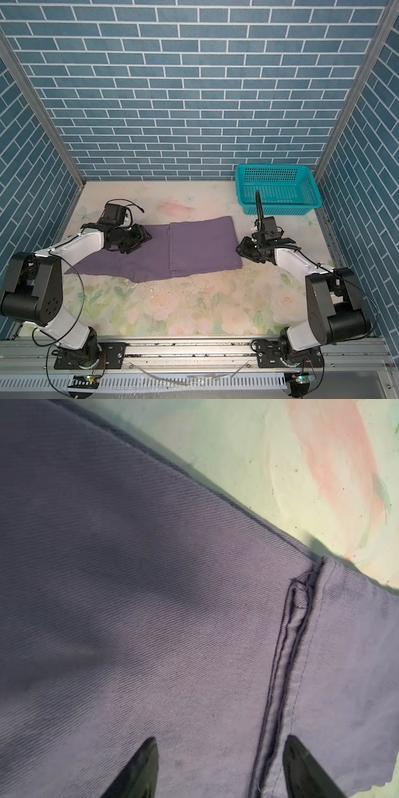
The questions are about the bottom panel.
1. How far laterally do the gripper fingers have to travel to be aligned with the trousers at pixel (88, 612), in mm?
Left by 63 millimeters
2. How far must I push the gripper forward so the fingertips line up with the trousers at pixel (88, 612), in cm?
3.8 centimeters
